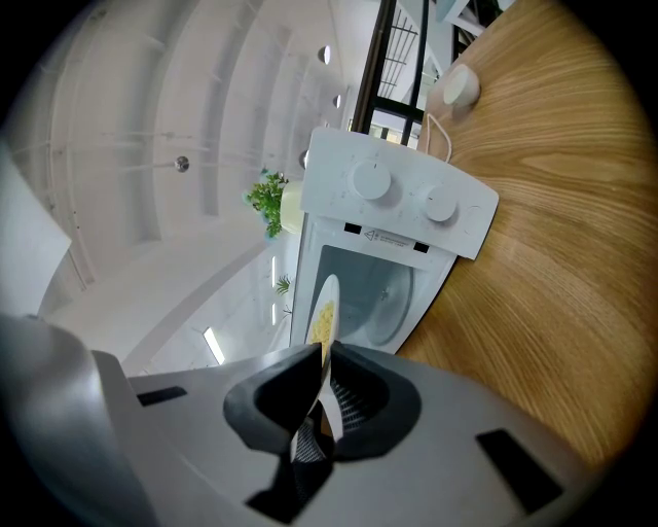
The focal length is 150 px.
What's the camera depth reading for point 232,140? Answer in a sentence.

The depth of point 232,140 is 233.0 cm.

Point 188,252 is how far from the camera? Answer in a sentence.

Looking through the camera, point 188,252 is about 163.1 cm away.

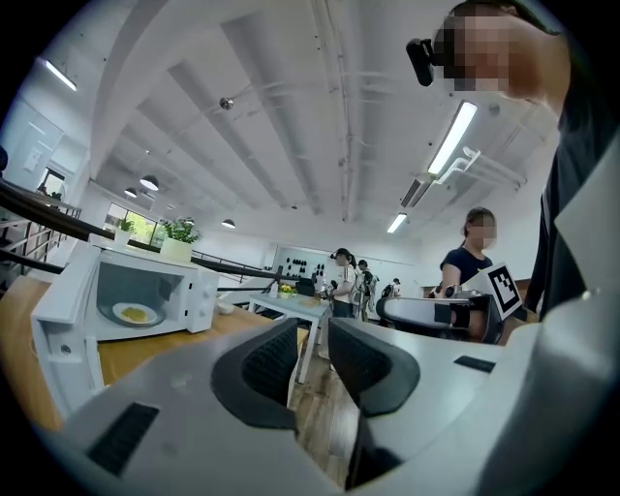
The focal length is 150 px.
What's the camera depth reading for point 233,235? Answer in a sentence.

The depth of point 233,235 is 553.7 cm.

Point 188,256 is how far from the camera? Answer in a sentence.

Looking through the camera, point 188,256 is about 49.6 cm away.

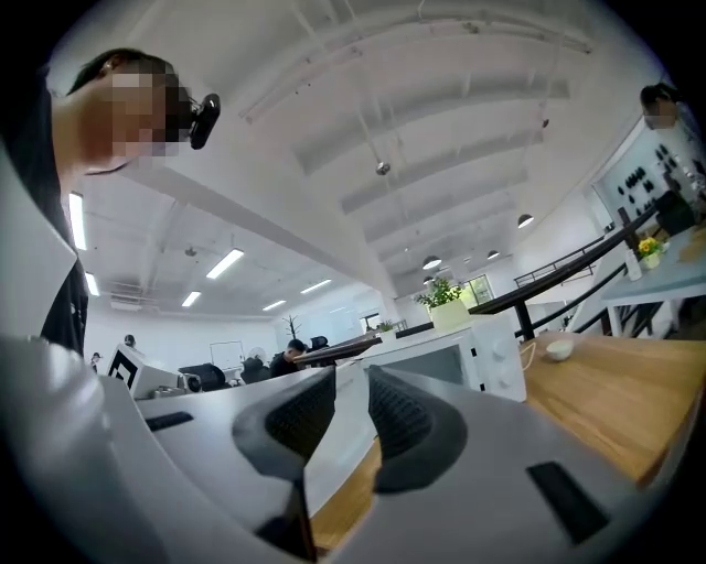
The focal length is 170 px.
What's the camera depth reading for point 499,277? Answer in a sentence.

The depth of point 499,277 is 492.5 cm.

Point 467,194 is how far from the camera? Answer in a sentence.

Looking through the camera, point 467,194 is about 348.6 cm away.

